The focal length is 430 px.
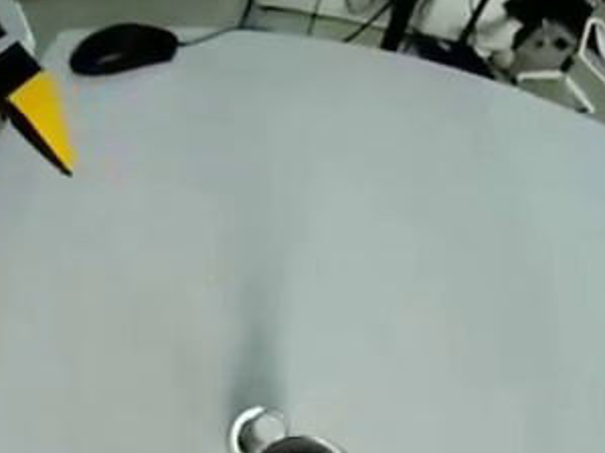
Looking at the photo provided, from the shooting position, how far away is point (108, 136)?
342mm

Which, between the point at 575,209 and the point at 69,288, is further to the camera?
the point at 575,209

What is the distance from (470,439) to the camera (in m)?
0.257

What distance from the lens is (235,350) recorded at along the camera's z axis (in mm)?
263

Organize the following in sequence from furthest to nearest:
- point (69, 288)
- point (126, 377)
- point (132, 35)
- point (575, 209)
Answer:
point (575, 209), point (132, 35), point (69, 288), point (126, 377)

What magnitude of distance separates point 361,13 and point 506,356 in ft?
7.191

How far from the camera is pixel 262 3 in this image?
1.933m

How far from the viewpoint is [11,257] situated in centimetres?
26.6

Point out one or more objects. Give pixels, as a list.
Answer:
- washer [257,431]

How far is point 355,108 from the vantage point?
0.413 m

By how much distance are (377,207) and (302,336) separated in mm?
129

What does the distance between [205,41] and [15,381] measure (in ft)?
1.248

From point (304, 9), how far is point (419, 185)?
190.3 cm

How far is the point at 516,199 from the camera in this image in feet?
1.294

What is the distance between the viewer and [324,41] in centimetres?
47.3

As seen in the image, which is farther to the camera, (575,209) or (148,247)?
(575,209)

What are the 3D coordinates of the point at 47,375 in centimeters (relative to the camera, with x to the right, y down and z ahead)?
(-16.4, 8.9, 22.8)

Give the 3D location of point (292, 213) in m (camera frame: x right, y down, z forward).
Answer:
(-0.008, -0.010, 0.329)
